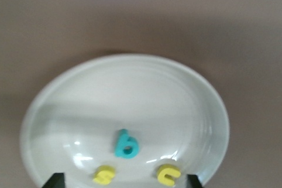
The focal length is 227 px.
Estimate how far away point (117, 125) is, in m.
0.229
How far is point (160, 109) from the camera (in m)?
0.226
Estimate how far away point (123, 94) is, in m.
0.213
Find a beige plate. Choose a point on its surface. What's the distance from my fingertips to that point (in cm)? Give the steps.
Where the fingertips would meet: at (127, 181), depth: about 16.4 cm
Beige plate: at (147, 86), depth: about 21.0 cm
Ahead = object depth - fingertip depth = 21.0 - 16.4 = 4.6 cm
Right of the fingertips: about 1.5 cm
Down from the fingertips: about -7.1 cm
Distance = sqrt(ahead^2 + right^2 + down^2) = sqrt(4.6^2 + 1.5^2 + (-7.1)^2) = 8.6 cm
